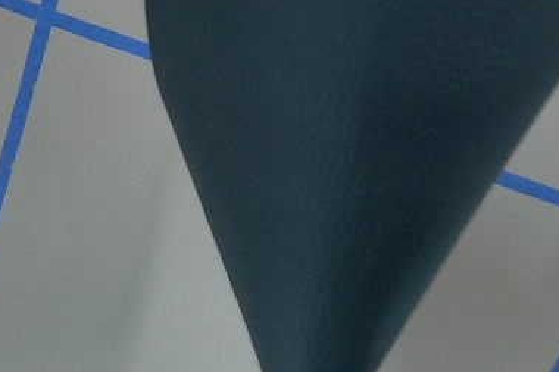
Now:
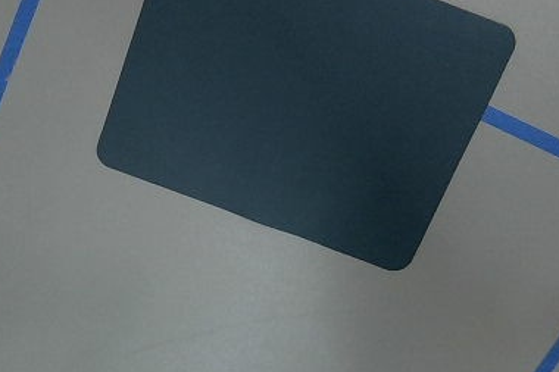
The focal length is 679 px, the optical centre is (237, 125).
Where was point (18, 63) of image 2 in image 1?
[20, 153]
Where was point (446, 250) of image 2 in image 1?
[436, 292]
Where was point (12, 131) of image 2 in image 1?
[21, 214]
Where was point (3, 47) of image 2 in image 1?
[5, 139]
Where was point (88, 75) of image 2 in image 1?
[85, 158]
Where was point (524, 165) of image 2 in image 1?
[501, 207]
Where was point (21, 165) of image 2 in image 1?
[32, 243]
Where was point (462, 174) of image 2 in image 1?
hidden
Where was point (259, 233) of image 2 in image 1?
hidden
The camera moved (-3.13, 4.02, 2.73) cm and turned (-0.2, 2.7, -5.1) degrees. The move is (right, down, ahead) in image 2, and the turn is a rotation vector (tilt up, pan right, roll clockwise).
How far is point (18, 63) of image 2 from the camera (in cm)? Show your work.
In image 1: (20, 153)
Lens distortion: small
Without the rotation = (20, 153) rotated by (0.2, -2.7, 5.1) degrees = (-17, 130)
Disparity in y = 130 - 63 = 67 px
Pixels from centre = 130 - 125 = 5 px
Depth = (focal length × move down - pixels from centre × move ahead) / disparity = (679 × 4.02 - 5 × 2.73) / 67 = (2729.58 - 13.65) / 67 = 2715.93 / 67 = 40.5 cm
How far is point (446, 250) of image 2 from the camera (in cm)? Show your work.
In image 1: (436, 292)
Lens distortion: small
Without the rotation = (436, 292) rotated by (0.2, -2.7, 5.1) degrees = (386, 303)
Disparity in x = 386 - 446 = -60 px
Pixels from centre = 386 - 237 = 149 px
Depth = (focal length × move right - pixels from centre × move ahead) / disparity = (679 × (-3.13) - 149 × 2.73) / (-60) = (-2125.27 - 406.77) / (-60) = -2532.04 / (-60) = 42.2 cm
